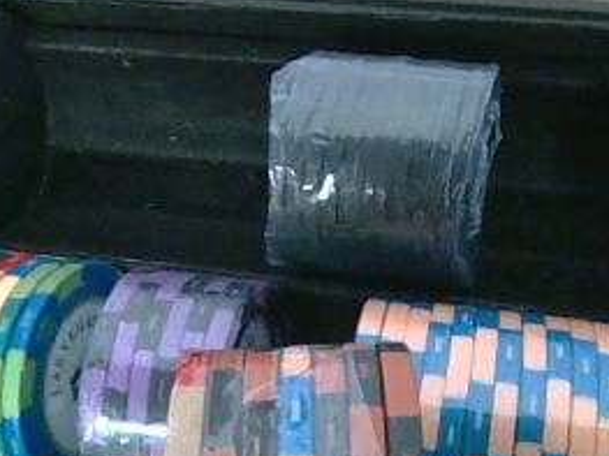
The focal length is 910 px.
### In the actual world, pixel (559, 234) is how far from the open briefcase @ (35, 116) in centimeters?
Roughly 10.8 centimetres.

### is the open briefcase @ (35, 116) closer than 8 centimetres to the camera
Write 1 for yes and 0 for no.
0

### Check whether pixel (109, 292) lies at a greater depth than pixel (158, 434). Write 1 for yes and 0 for no.
1

